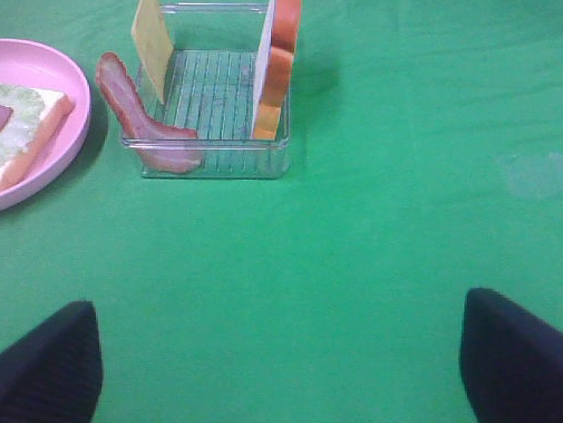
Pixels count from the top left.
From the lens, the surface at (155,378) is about 36 cm away.
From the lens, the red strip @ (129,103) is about 44 cm away.
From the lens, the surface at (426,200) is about 45 cm away.
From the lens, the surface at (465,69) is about 55 cm away.
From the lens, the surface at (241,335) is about 38 cm away.
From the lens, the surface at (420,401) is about 35 cm away.
